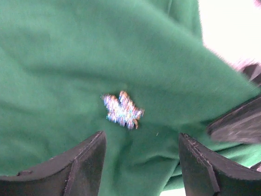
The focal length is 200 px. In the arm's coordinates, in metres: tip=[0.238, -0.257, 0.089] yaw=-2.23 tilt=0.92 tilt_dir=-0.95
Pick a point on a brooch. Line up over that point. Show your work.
Brooch: pixel (122, 111)
Going straight down, the gripper lands at: (122, 129)
Gap right in the picture ≈ 0.000 m
Gap up in the picture ≈ 0.019 m
Picture right, in the arm's axes = (cos(yaw), sin(yaw)) = (cos(-2.23), sin(-2.23)) = (-0.612, -0.790)
Picture up, in the arm's axes = (-sin(yaw), cos(yaw)) = (0.790, -0.612)
Move = gap right * picture right + gap up * picture up = 0.000 * (-0.612, -0.790) + 0.019 * (0.790, -0.612) = (0.015, -0.012) m
Target = tip + move = (0.238, -0.257) + (0.015, -0.012) = (0.253, -0.269) m
Distance to move = sqrt(0.015^2 + (-0.012)^2) = 0.019 m
Already lined up (within 0.02 m)? 0.019 < 0.02, so yes
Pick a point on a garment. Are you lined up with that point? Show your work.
Garment: pixel (31, 60)
Going straight down, the gripper lands at: (122, 129)
Gap right in the picture ≈ -0.082 m
Gap up in the picture ≈ 0.065 m
Picture right, in the arm's axes = (cos(yaw), sin(yaw)) = (cos(-2.23), sin(-2.23)) = (-0.612, -0.790)
Picture up, in the arm's axes = (-sin(yaw), cos(yaw)) = (0.790, -0.612)
Move = gap right * picture right + gap up * picture up = -0.082 * (-0.612, -0.790) + 0.065 * (0.790, -0.612) = (0.102, 0.025) m
Target = tip + move = (0.238, -0.257) + (0.102, 0.025) = (0.340, -0.232) m
Distance to move = sqrt(0.102^2 + 0.025^2) = 0.105 m
Lined up (within 0.02 m)? 0.105 >= 0.02, so no
